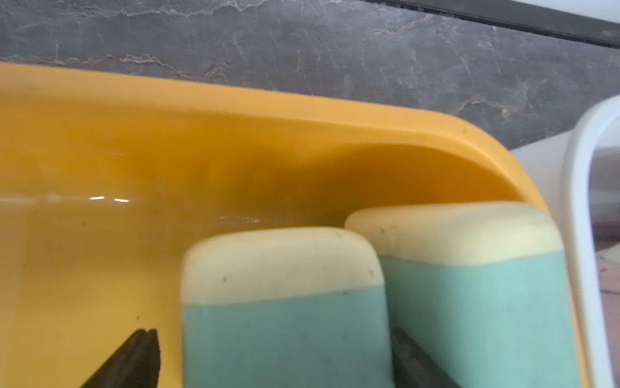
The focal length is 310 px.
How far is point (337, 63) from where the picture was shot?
18.3 centimetres

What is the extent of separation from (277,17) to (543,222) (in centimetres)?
15.0

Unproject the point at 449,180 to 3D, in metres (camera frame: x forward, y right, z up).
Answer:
(0.129, 0.052, 0.005)

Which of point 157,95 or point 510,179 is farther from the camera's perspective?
point 510,179

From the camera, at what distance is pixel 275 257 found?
7.5 cm

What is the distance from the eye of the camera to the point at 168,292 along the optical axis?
0.133 m

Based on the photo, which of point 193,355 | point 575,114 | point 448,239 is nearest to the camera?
point 193,355

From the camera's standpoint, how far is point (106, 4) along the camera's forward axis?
0.446 ft

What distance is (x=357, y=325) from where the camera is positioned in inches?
3.24

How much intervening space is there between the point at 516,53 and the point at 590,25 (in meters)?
0.130

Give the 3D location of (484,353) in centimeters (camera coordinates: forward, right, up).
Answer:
(9.6, 4.6, -3.9)

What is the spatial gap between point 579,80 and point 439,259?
0.257 meters

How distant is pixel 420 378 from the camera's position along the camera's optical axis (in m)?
0.082

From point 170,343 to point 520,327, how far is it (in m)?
0.125

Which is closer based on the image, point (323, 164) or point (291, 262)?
point (291, 262)

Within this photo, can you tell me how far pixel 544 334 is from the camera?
0.105 meters

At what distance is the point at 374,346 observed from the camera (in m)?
0.084

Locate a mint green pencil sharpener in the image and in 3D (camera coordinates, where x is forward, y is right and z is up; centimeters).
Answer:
(287, 347), at (7.4, -0.6, -3.2)
